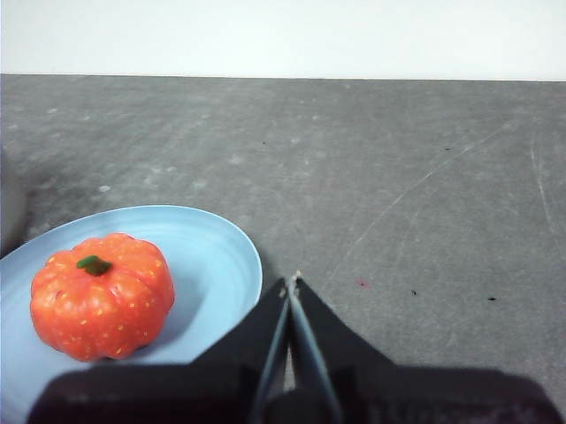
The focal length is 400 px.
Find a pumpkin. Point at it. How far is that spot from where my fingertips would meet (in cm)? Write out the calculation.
Where the fingertips would meet: at (289, 287), depth ≈ 13.4 cm
Pumpkin: at (103, 293), depth ≈ 22.4 cm
Forward = object depth - fingertip depth = 22.4 - 13.4 = 9.0 cm
Right of the fingertips ≈ -10.5 cm
Down from the fingertips ≈ 2.1 cm
Straight-line distance = sqrt(forward^2 + right^2 + down^2) = sqrt(9.0^2 + (-10.5)^2 + 2.1^2) = 14.0 cm
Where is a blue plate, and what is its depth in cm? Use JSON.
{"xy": [213, 260], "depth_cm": 31.9}
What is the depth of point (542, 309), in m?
0.272
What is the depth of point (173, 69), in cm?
78.4
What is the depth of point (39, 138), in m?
0.548
